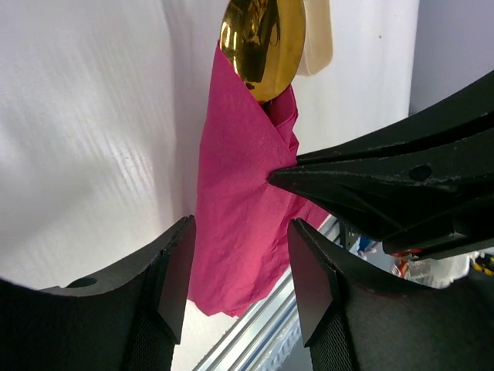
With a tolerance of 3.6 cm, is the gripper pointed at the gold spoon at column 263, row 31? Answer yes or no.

No

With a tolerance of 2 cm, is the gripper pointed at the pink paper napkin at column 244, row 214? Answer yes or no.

No

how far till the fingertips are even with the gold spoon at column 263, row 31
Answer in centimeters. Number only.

5.6

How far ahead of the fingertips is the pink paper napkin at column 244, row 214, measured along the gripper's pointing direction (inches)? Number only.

1.1

